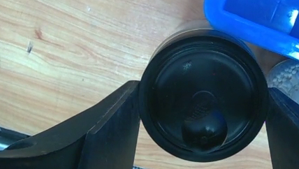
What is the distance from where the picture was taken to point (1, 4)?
258mm

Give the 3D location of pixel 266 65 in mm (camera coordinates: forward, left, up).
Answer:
(233, -94, 15)

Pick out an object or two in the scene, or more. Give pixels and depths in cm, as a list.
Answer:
- black-lidded shaker (203,88): 13.2 cm

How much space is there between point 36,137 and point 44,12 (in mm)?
184

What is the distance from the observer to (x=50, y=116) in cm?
27.7

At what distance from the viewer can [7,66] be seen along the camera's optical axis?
27.1 cm

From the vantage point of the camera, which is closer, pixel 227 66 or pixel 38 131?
pixel 227 66

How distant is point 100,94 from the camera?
0.867ft

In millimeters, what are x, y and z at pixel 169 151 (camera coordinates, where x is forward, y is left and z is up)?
(144, -10, -31)

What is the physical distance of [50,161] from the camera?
71mm

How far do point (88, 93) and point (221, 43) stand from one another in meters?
0.160

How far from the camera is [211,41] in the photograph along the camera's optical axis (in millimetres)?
130

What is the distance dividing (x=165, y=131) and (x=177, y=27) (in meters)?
0.120

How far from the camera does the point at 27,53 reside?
266mm

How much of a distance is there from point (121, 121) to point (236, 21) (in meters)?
0.078

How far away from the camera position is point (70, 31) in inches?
10.02

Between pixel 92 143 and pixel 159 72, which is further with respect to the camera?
pixel 159 72

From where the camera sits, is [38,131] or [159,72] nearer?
[159,72]
